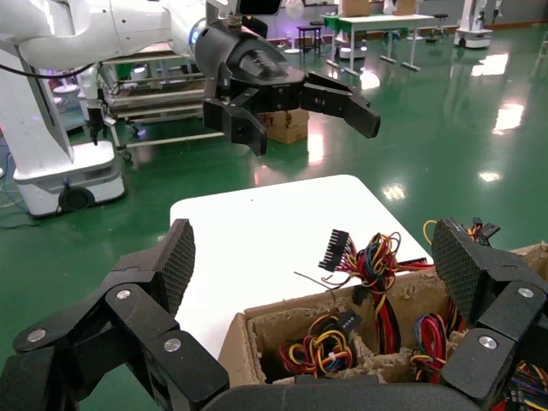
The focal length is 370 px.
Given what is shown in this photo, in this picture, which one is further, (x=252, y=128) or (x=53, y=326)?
(x=252, y=128)

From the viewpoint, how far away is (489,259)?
11.4 centimetres

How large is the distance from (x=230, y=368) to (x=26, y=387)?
0.295 m

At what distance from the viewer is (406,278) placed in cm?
39.5

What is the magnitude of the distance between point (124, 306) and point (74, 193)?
2067 mm

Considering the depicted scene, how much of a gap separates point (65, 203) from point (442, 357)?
6.600ft

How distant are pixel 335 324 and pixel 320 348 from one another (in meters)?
0.044

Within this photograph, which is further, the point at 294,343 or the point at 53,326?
the point at 294,343

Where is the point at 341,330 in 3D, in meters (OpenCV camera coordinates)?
(0.065, 0.120, 0.355)

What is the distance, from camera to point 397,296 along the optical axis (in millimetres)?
397

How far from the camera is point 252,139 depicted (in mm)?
777

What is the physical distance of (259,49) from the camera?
37.6 centimetres

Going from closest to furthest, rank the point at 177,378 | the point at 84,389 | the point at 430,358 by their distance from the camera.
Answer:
the point at 177,378
the point at 84,389
the point at 430,358

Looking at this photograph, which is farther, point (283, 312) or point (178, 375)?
point (283, 312)

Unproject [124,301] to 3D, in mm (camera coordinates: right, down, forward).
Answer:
(-39, 25, 97)

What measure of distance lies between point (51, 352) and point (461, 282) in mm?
117

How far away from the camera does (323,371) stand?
0.312 metres

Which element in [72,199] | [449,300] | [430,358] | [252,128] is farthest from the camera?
[72,199]

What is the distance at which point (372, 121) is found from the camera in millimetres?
339

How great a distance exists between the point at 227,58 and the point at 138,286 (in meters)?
0.319

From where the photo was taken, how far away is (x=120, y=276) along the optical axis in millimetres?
110

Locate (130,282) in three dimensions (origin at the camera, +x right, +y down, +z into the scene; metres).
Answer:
(-0.040, 0.022, 0.106)

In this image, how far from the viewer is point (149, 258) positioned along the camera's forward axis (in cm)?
12.0
